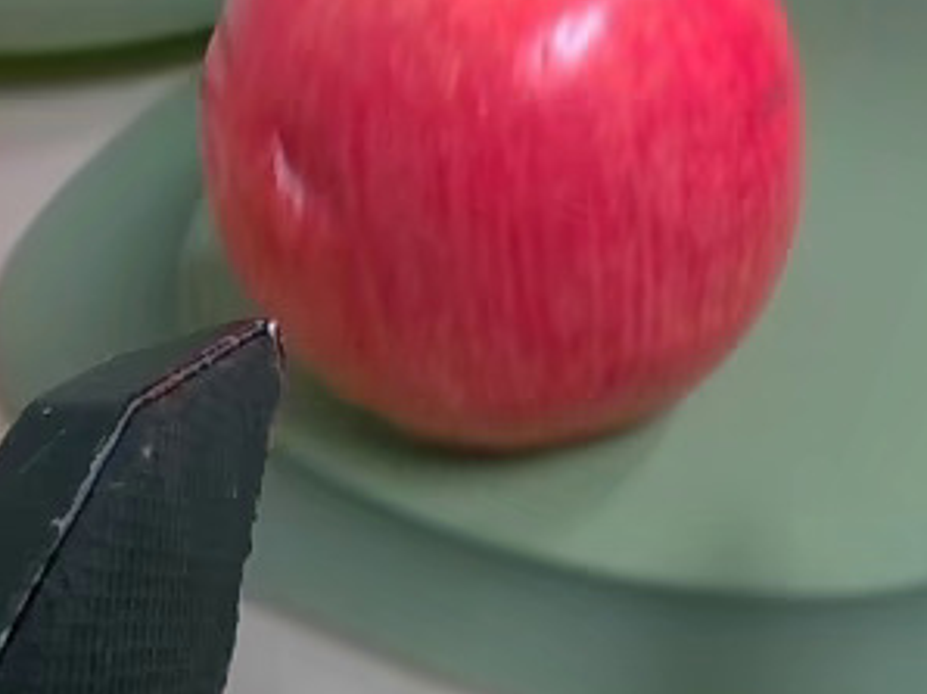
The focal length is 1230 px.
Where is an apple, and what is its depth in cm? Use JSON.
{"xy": [502, 79], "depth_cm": 12.9}
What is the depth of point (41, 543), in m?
0.065
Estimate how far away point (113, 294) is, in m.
0.188
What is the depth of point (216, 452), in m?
0.087
